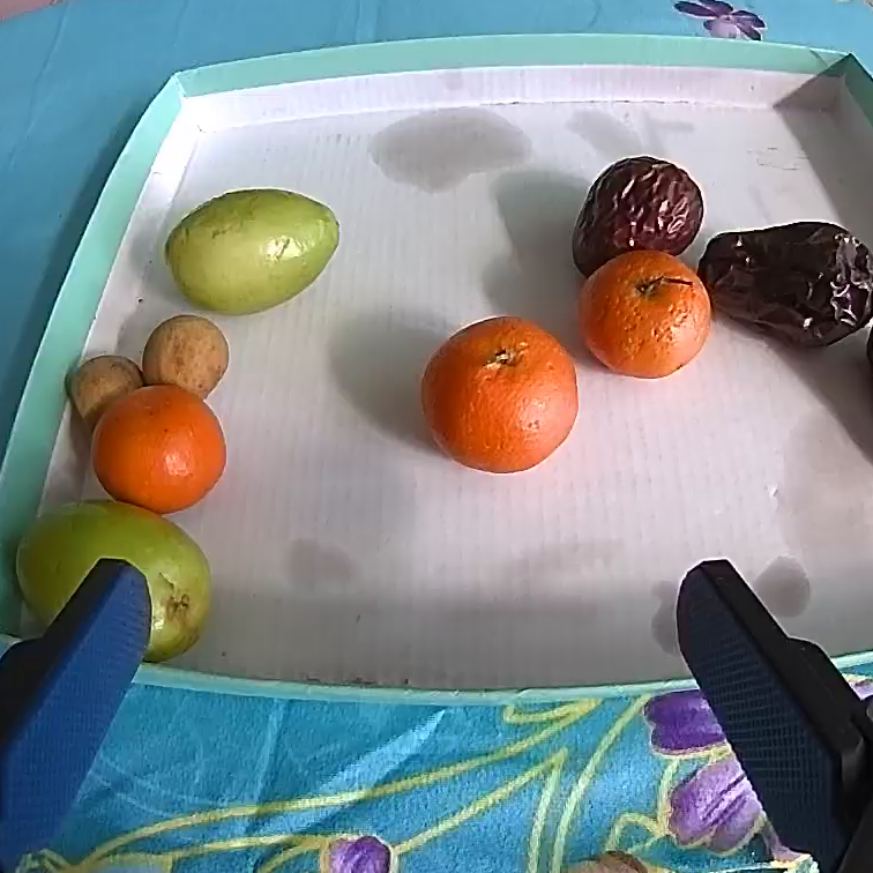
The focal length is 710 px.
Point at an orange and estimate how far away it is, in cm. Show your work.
Pixel: (499, 389)
Edge pixels: (422, 394), (576, 394)
Apparent size = 576 - 422 = 154 px
Physical size ≈ 3.8 cm
Depth = focal length × physical size / apparent size = 710 × 3.8 / 154 = 17.5 cm
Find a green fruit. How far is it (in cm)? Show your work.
Pixel: (248, 250)
Edge pixels: (176, 282), (332, 213)
Apparent size = √((332 - 176)² + (282 - 213)²) = 171 px
Physical size ≈ 5.1 cm
Depth = focal length × physical size / apparent size = 710 × 5.1 / 171 = 21.2 cm
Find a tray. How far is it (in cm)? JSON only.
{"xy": [364, 561], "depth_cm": 17.6}
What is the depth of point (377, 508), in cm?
18.3
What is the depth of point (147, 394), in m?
0.176
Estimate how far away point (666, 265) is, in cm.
18.0
